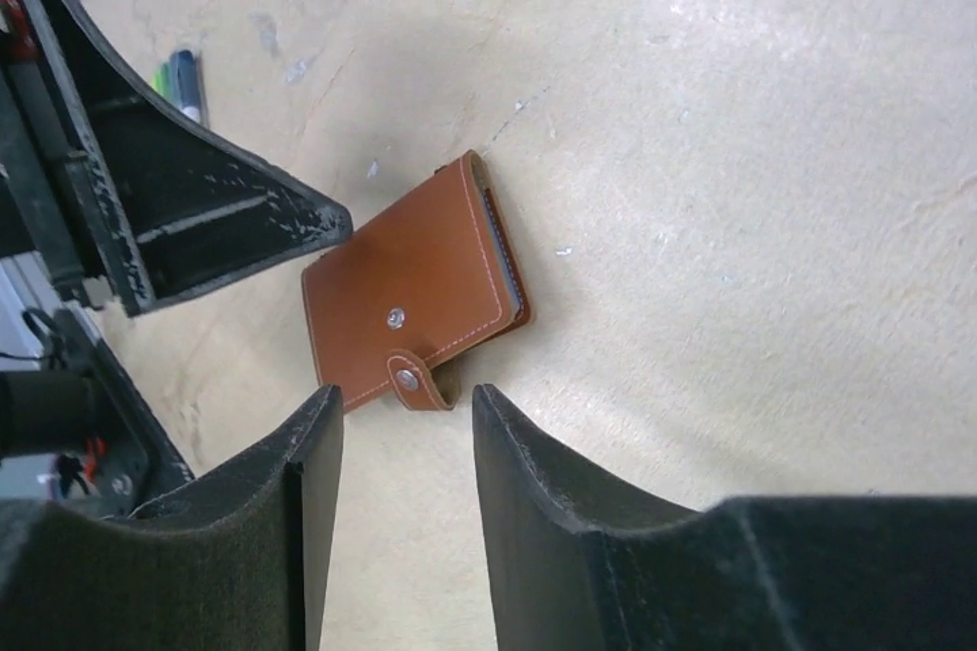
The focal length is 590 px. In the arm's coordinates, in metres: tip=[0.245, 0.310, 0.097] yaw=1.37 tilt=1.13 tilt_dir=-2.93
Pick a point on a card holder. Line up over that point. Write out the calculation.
Card holder: at (415, 294)
Where the gripper would land: (561, 391)
Gap right in the picture: about -0.051 m
Gap up in the picture: about 0.038 m
Picture right, in the arm's axes = (cos(yaw), sin(yaw)) = (cos(1.37), sin(1.37)) = (0.199, 0.980)
Picture up, in the arm's axes = (-sin(yaw), cos(yaw)) = (-0.980, 0.199)
Move = gap right * picture right + gap up * picture up = -0.051 * (0.199, 0.980) + 0.038 * (-0.980, 0.199) = (-0.047, -0.042) m
Goal = tip + move = (0.245, 0.310) + (-0.047, -0.042) = (0.198, 0.268) m
Length of the move = sqrt((-0.047)^2 + (-0.042)^2) = 0.063 m
Lined up before the move (within 0.02 m)? 0.063 >= 0.02, so no
